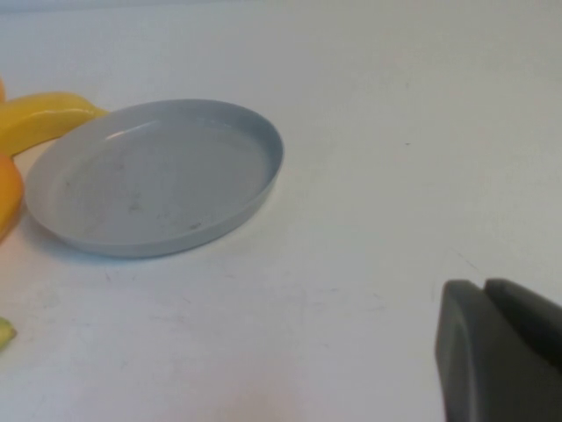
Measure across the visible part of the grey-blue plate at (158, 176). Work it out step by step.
True size ~ 19.1 cm
Opposite edges: (25, 201), (283, 158)
Size in pixels = sqrt((283 - 25)**2 + (201 - 158)**2) = 262 px
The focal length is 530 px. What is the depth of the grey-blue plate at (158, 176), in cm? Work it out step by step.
Depth = focal length * true size / size in pixels = 530 * 19.1 / 262 = 38.6 cm
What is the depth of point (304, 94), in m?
0.529
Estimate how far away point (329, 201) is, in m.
0.389
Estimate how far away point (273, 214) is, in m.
0.380
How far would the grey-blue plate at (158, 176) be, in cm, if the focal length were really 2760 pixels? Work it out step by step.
Depth = focal length * true size / size in pixels = 2760 * 19.1 / 262 = 201.2 cm
